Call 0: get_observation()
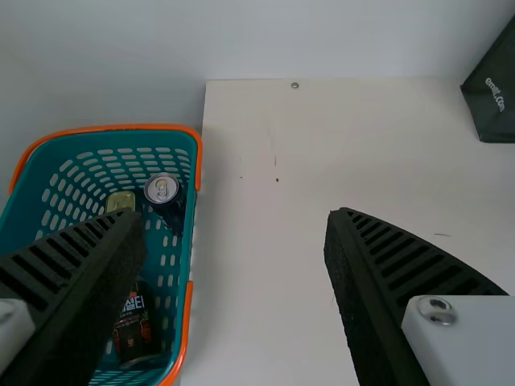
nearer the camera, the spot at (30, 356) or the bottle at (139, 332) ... spot at (30, 356)
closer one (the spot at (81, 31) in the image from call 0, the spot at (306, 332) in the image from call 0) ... spot at (306, 332) in the image from call 0
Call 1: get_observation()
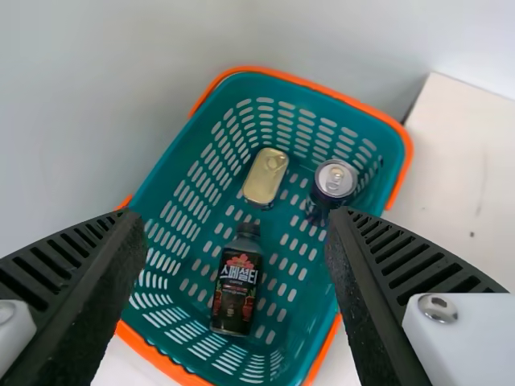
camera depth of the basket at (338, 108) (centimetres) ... 43.3
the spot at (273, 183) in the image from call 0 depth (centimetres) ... 50.3
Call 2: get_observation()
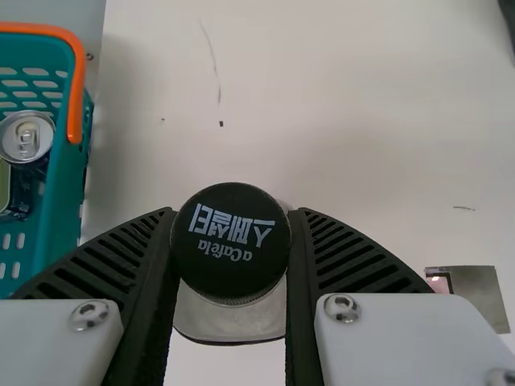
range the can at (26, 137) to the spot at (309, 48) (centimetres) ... 30.7
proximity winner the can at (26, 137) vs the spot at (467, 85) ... can at (26, 137)
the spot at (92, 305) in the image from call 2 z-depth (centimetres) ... 6.8
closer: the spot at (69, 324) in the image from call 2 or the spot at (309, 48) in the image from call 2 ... spot at (69, 324) in the image from call 2
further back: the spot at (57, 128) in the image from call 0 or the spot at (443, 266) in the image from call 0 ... spot at (57, 128) in the image from call 0
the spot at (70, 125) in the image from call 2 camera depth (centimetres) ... 24.3
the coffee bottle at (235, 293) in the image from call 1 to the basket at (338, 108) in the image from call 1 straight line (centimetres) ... 29.6
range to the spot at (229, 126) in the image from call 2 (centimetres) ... 32.6
